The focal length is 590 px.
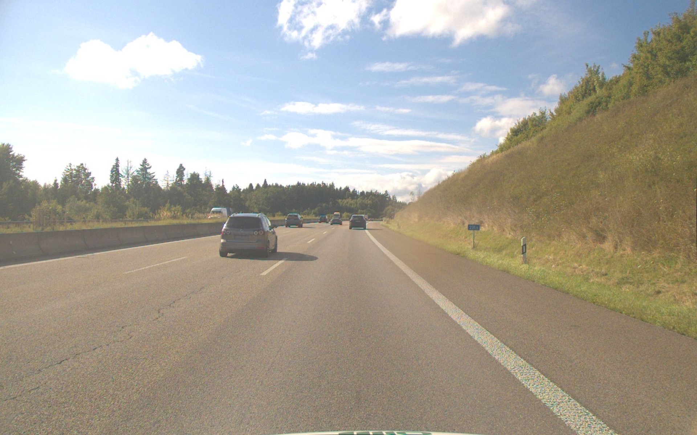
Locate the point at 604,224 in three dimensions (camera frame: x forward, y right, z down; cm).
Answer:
(2019, 862, 35)

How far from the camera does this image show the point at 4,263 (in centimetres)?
1760

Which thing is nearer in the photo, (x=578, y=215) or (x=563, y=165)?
(x=578, y=215)

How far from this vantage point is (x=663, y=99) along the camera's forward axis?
34.0 m

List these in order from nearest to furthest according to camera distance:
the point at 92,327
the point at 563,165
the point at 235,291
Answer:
the point at 92,327, the point at 235,291, the point at 563,165

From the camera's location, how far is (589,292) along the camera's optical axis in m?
11.6

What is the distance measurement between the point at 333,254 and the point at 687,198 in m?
12.3

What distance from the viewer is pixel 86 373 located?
18.5ft

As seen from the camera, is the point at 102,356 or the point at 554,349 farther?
the point at 554,349

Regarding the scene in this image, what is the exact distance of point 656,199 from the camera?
19.4 metres

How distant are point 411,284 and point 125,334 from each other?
714 centimetres

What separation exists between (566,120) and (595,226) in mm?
38362

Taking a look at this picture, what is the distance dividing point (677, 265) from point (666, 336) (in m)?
7.93

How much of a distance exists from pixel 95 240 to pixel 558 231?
19300mm

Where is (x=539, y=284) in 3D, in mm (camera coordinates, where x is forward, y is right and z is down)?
(13493, 4275, 1551)

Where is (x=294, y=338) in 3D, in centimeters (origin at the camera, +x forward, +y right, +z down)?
(747, -76, 151)

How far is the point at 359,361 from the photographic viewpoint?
6.26 metres

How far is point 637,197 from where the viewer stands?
19578mm

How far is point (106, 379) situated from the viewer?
17.9ft

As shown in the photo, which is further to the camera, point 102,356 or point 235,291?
point 235,291

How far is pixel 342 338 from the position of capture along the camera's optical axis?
740 centimetres

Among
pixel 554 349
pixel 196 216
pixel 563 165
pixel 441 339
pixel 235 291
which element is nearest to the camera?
pixel 554 349

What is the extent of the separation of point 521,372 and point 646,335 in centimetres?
289
